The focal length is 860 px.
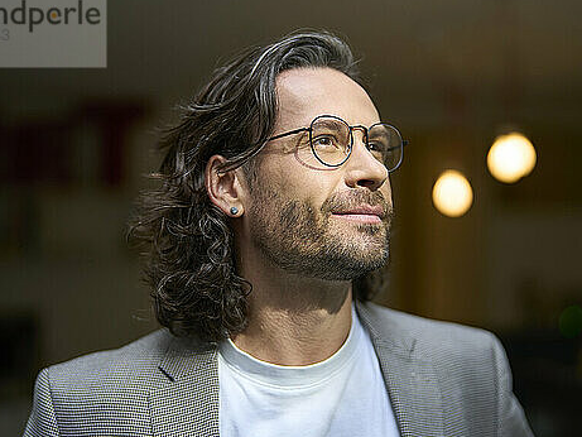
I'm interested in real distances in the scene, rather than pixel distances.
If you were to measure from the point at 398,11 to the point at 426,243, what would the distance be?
34.2 inches

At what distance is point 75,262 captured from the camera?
2369mm

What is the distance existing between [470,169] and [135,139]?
965 mm

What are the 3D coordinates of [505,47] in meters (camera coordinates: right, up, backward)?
(0.66, 0.52, -2.64)

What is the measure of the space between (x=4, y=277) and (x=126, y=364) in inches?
31.4

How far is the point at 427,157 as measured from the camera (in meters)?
2.47

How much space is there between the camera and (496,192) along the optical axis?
260 cm

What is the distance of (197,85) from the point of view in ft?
6.47

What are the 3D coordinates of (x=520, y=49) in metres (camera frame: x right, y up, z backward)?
(0.69, 0.51, -2.59)

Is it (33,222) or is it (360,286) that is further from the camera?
(33,222)

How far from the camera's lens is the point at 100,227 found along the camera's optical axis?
7.97ft

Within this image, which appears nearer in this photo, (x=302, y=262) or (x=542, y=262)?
(x=302, y=262)

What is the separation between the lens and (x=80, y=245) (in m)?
2.41

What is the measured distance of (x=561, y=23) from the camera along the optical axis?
242 cm

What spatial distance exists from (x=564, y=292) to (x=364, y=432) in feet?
5.16

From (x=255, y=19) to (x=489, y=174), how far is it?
0.92 metres

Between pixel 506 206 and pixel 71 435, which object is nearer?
pixel 71 435

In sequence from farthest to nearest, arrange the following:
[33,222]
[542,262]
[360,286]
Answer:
[542,262] > [33,222] > [360,286]

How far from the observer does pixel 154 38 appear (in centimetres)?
202

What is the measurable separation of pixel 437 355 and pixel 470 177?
99cm

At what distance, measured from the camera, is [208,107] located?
1.65 m

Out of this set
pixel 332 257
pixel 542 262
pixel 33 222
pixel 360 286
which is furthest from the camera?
pixel 542 262

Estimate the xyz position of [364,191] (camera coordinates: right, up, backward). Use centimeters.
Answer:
(13, 5, -152)
